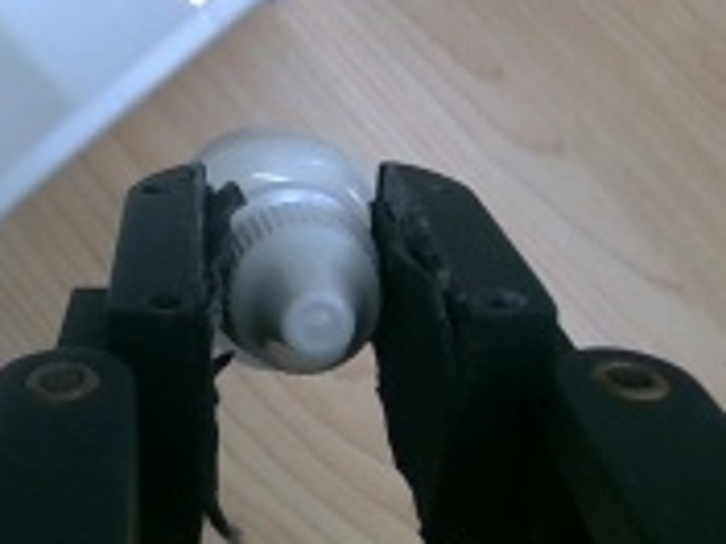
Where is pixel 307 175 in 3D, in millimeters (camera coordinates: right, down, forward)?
(-7, -13, 115)

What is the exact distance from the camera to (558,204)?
31.5 centimetres

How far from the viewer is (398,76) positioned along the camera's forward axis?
29.8 cm

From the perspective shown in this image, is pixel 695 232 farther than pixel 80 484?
Yes

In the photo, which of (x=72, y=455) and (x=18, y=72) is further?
(x=18, y=72)

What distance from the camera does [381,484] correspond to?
0.310 metres

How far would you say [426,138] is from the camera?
30.3cm

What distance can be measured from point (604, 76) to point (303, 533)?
0.184 meters

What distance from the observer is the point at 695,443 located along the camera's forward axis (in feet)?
0.232

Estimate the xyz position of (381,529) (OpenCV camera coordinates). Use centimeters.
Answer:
(0.5, 8.5, 31.1)

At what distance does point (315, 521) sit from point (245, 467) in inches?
1.17

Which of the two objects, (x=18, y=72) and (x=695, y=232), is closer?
(x=18, y=72)

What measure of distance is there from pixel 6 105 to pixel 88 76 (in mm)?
28

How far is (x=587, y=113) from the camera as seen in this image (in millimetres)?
314

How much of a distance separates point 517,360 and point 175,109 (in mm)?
222

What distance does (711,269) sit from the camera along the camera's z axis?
330 mm

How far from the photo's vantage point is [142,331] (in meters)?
0.077

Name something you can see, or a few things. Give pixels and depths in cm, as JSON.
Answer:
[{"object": "small white tube", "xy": [290, 253], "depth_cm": 9.6}]
